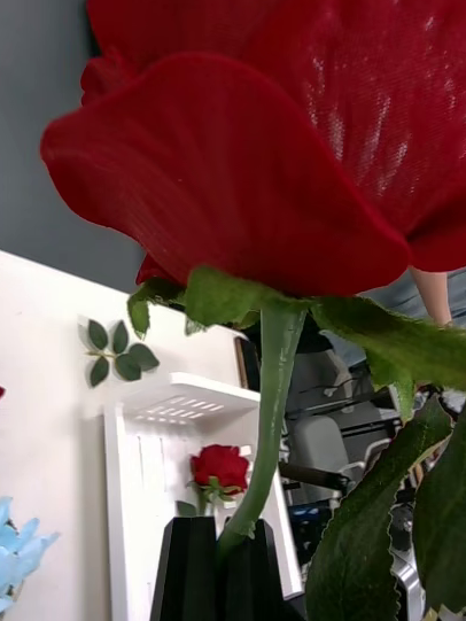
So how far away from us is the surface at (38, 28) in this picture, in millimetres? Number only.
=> 2029
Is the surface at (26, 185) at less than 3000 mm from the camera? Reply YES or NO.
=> YES.
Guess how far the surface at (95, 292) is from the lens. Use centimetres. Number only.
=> 65.4
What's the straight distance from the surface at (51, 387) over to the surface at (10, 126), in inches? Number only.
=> 60.4
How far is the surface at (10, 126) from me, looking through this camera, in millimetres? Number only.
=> 1679
